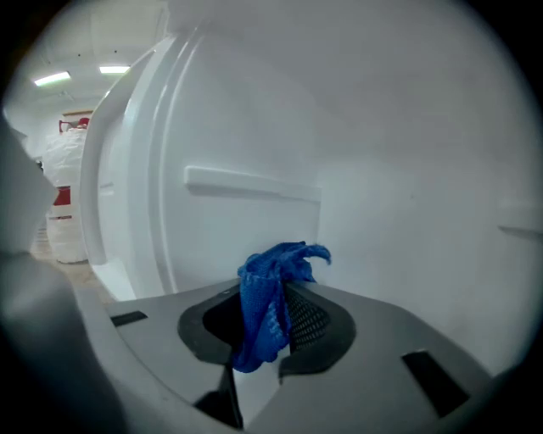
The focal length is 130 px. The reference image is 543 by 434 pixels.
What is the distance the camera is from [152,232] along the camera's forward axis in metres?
0.060

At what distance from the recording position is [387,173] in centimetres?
10.4
